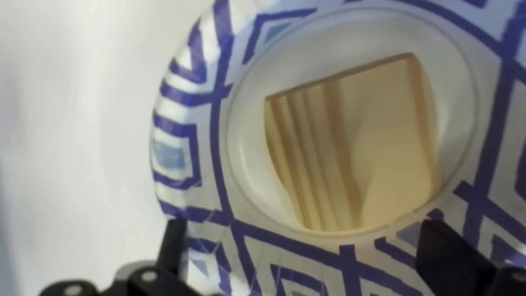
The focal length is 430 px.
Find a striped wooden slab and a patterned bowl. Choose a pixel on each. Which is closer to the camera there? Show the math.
Striped wooden slab: pixel (350, 122), depth ≈ 16.4 cm
Patterned bowl: pixel (493, 29), depth ≈ 13.5 cm
Comparison: 13.5 < 16.4
Closer: patterned bowl
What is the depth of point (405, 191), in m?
0.175
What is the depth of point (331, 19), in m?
0.147
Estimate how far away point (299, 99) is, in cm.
16.1
